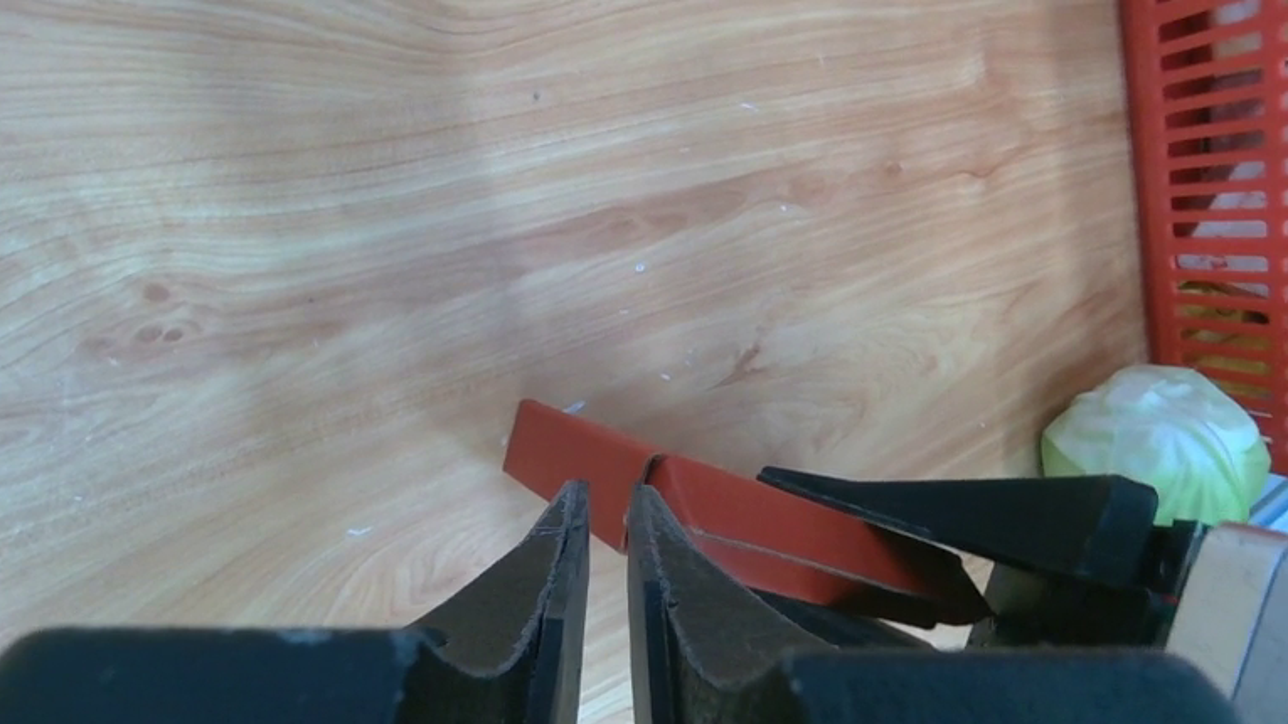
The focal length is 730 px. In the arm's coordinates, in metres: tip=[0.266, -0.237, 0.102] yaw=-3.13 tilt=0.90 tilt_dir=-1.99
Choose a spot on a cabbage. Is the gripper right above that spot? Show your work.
Cabbage: pixel (1159, 430)
Spot straight below the gripper: (468, 438)
Gap right in the image: about 0.306 m
Gap up in the image: about -0.005 m
Image right, in the arm's axes = (cos(yaw), sin(yaw)) = (cos(-3.13), sin(-3.13)) = (-1.000, -0.012)
Image up, in the arm's axes = (-sin(yaw), cos(yaw)) = (0.012, -1.000)
Move = gap right * image right + gap up * image up = 0.306 * (-1.000, -0.012) + (-0.005) * (0.012, -1.000) = (-0.306, 0.001) m
New position = tip + move = (0.266, -0.237) + (-0.306, 0.001) = (-0.040, -0.236) m
Length of the move = sqrt((-0.306)^2 + 0.001^2) = 0.306 m
Lined up (within 0.02 m)? 0.306 >= 0.02, so no
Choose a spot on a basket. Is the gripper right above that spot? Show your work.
Basket: pixel (1218, 54)
Spot straight below the gripper: (468, 438)
Gap right in the image: about 0.349 m
Gap up in the image: about 0.172 m
Image right, in the arm's axes = (cos(yaw), sin(yaw)) = (cos(-3.13), sin(-3.13)) = (-1.000, -0.012)
Image up, in the arm's axes = (-sin(yaw), cos(yaw)) = (0.012, -1.000)
Move = gap right * image right + gap up * image up = 0.349 * (-1.000, -0.012) + 0.172 * (0.012, -1.000) = (-0.347, -0.176) m
New position = tip + move = (0.266, -0.237) + (-0.347, -0.176) = (-0.081, -0.413) m
Length of the move = sqrt((-0.347)^2 + (-0.176)^2) = 0.389 m
Lined up (within 0.02 m)? 0.389 >= 0.02, so no
